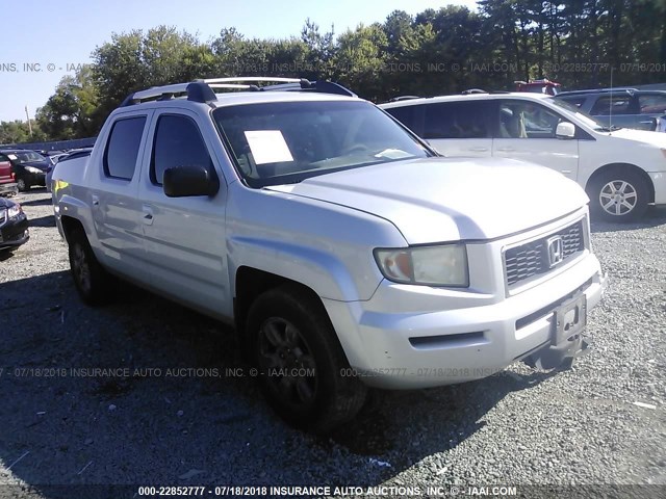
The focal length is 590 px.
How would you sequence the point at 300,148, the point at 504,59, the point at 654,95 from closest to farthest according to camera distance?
the point at 300,148
the point at 654,95
the point at 504,59

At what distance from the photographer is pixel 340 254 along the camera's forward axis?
277 centimetres

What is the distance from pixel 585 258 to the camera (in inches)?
134

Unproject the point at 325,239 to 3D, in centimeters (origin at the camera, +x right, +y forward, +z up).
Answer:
(-4, 284, 5)

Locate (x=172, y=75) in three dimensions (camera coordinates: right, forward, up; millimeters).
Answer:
(-14022, 51031, 15202)

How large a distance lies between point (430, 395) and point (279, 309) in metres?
1.15

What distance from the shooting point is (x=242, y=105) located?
12.8ft

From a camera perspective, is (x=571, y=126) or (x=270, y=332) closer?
(x=270, y=332)

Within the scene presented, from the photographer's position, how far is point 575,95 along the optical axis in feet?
41.2

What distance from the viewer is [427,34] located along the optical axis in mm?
47188

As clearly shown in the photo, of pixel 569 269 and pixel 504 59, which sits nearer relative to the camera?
pixel 569 269

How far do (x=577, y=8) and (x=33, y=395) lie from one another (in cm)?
4592

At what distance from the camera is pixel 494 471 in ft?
9.20

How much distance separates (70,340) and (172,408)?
1.79 m

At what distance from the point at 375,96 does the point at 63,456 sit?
44.3 meters

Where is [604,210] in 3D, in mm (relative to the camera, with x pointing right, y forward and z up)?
(3855, 8320, 555)

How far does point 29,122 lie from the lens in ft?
262

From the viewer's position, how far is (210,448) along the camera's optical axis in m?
3.18

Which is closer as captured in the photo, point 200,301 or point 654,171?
point 200,301

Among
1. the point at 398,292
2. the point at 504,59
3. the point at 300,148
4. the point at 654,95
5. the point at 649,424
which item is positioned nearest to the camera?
the point at 398,292

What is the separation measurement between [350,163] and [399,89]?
42447 millimetres

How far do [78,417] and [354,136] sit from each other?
2.57 metres

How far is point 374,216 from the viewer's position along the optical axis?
2740 mm
